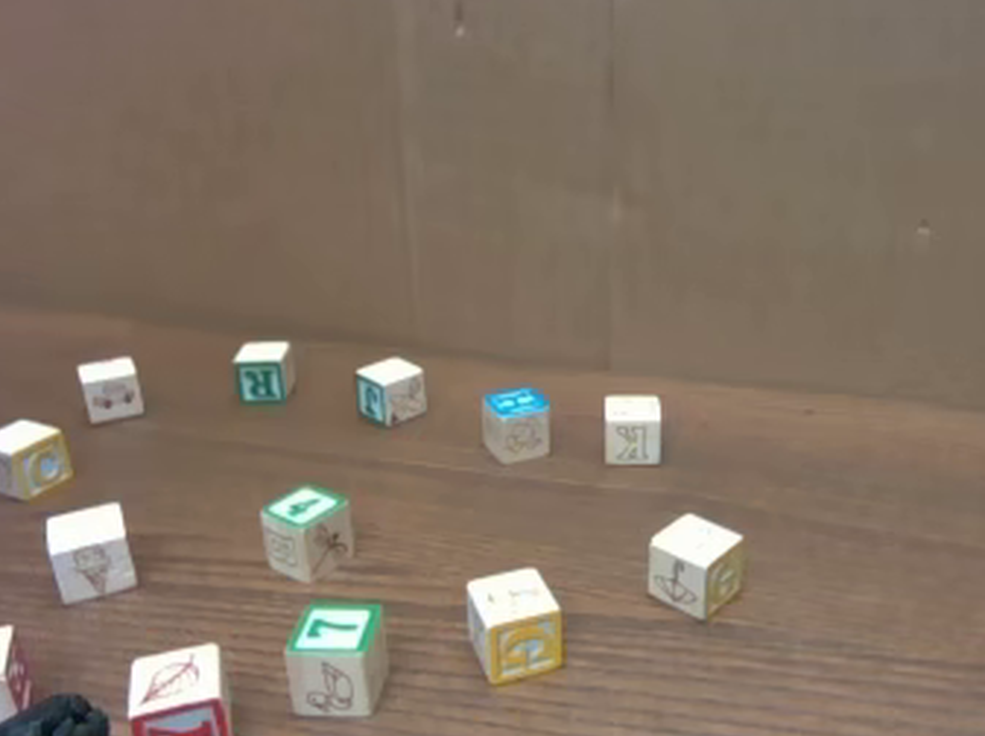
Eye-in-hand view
Compared with 5.5 centimeters, is the pale cube at [337, 641] narrower?

Yes.

To get the pale cube at [337, 641] to the horizontal middle of the wrist-camera image, which way does it need to be moved sideways?

Right.

